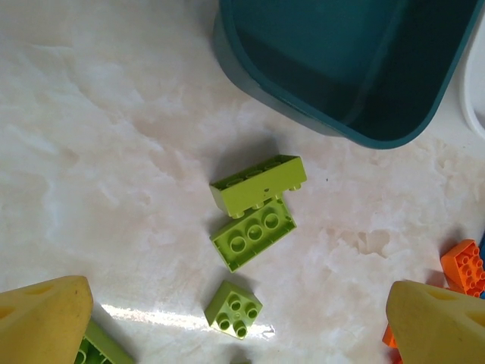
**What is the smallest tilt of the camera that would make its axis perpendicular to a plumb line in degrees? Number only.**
69

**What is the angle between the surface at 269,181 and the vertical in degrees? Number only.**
89

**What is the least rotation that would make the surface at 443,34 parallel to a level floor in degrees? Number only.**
84

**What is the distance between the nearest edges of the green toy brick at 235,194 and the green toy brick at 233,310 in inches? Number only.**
2

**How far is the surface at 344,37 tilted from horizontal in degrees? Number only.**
1

